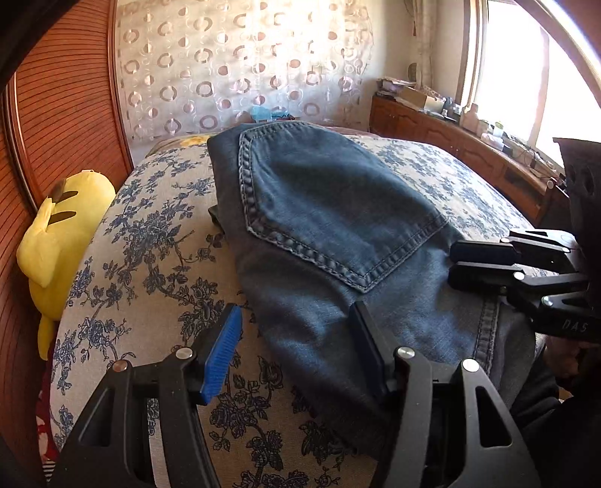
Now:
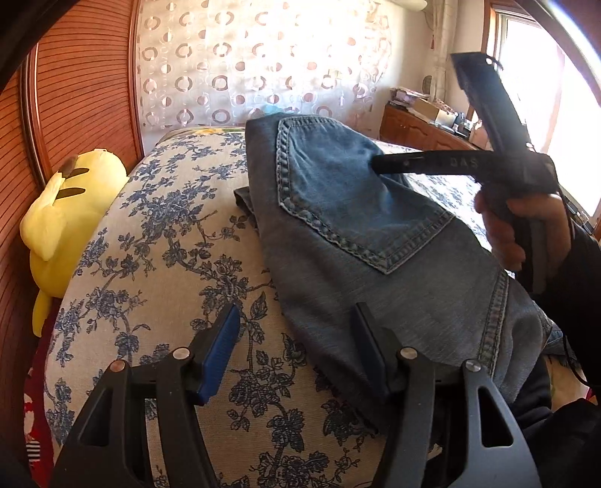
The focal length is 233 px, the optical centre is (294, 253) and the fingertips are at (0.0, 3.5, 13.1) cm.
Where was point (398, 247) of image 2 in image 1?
[379, 261]
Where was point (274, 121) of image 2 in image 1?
[234, 136]
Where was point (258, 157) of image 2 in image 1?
[222, 177]
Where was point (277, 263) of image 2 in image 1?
[251, 284]
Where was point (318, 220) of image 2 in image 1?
[290, 239]
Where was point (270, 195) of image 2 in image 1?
[238, 218]
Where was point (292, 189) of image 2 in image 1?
[258, 209]
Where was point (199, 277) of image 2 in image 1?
[177, 303]
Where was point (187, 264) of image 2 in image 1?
[166, 290]
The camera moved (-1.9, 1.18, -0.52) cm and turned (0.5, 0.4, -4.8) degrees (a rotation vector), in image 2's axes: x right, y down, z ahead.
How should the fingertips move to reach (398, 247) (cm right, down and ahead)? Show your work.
Match in image 1: (379, 261)
Lens distortion: too large to triangulate
Depth ≈ 12.3 cm
Right of the camera ≈ 5.9 cm
Down from the camera ≈ -0.4 cm
Offset = (right, down, depth) − fingertips = (5.9, -0.4, 12.3) − (0.0, 3.5, 13.1) = (5.9, -3.9, -0.8) cm
Would closing now pinch that exact spot? no
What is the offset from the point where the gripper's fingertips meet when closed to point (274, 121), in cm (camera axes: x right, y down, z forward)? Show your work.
Match in image 1: (234, 136)
Lens distortion: too large to triangulate
Depth ≈ 15.2 cm
Right of the camera ≈ -1.5 cm
Down from the camera ≈ -9.7 cm
Offset = (right, down, depth) − fingertips = (-1.5, -9.7, 15.2) − (0.0, 3.5, 13.1) = (-1.5, -13.2, 2.1) cm
Would closing now pinch that exact spot? no
